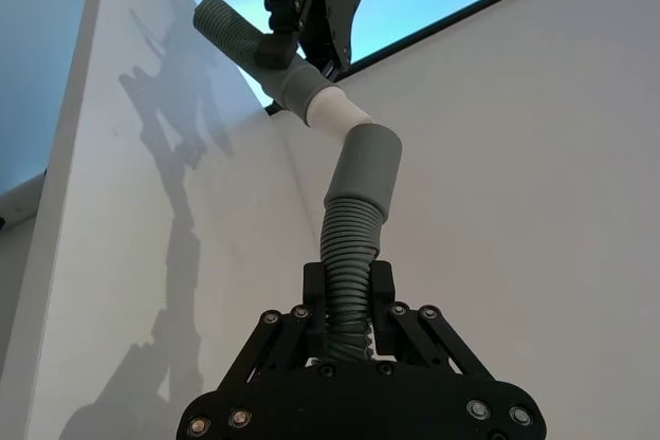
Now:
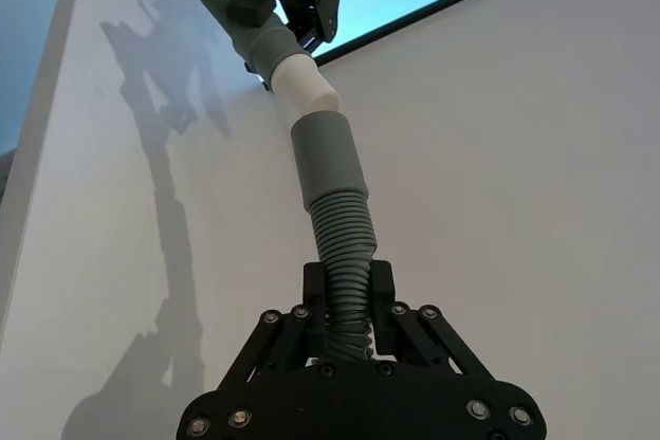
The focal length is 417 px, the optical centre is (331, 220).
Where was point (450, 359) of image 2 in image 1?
on the gripper
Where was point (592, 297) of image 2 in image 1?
[598, 311]
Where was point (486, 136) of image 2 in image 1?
[485, 155]
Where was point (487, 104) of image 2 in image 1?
[484, 122]
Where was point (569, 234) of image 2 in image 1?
[571, 248]
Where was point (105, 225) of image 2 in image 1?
[124, 260]
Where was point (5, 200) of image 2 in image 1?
[34, 240]
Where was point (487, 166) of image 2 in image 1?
[487, 184]
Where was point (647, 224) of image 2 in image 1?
[649, 237]
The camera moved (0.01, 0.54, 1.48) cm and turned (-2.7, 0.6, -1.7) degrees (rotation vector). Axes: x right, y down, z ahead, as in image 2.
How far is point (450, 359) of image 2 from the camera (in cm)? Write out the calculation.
In image 1: it moves with the camera, so can't triangulate
Estimated depth ≈ 14.0 cm
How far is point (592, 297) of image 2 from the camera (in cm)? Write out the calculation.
In image 1: (598, 311)
Lens distortion: small
Corrected for the turn = (598, 311) rotated by (2.7, -0.6, 1.7) degrees = (587, 298)
Disparity in x = 587 - 592 = -5 px, too small to triangulate
Estimated depth ≈ 71.4 cm
